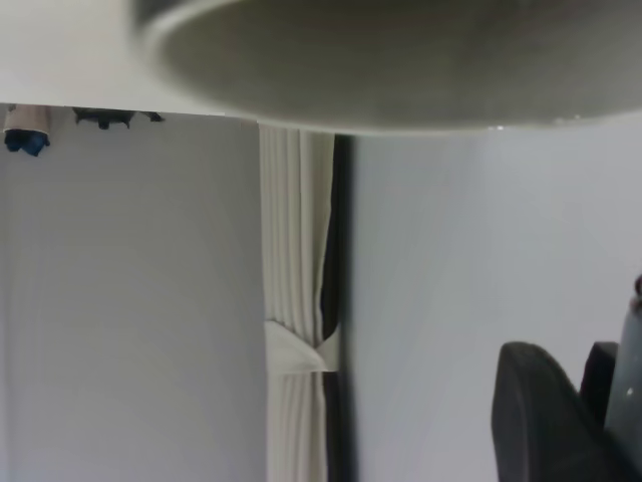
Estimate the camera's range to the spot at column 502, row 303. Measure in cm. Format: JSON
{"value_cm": 65.3}
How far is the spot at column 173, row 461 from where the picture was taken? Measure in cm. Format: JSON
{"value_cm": 144.9}
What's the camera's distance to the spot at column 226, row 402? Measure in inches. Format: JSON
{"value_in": 57.5}
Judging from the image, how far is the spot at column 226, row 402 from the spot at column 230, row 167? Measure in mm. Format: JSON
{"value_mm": 556}
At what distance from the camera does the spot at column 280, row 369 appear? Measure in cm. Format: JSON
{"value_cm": 124.4}
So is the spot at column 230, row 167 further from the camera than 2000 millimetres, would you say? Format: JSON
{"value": false}
